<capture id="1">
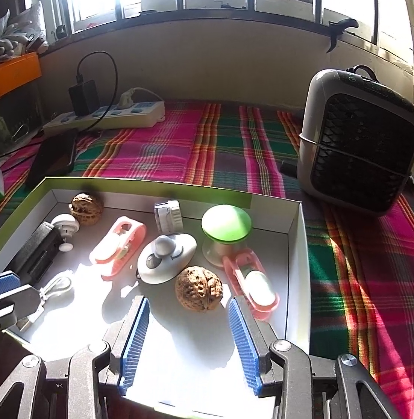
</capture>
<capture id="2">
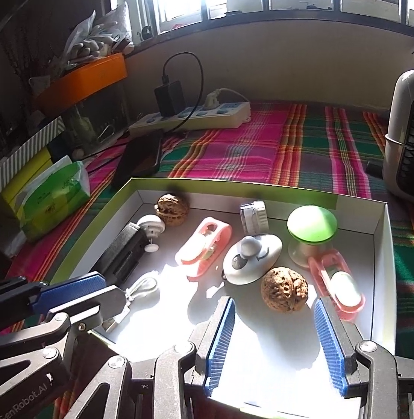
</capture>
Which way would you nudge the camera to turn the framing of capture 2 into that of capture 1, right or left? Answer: right
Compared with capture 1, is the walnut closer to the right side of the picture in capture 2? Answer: yes
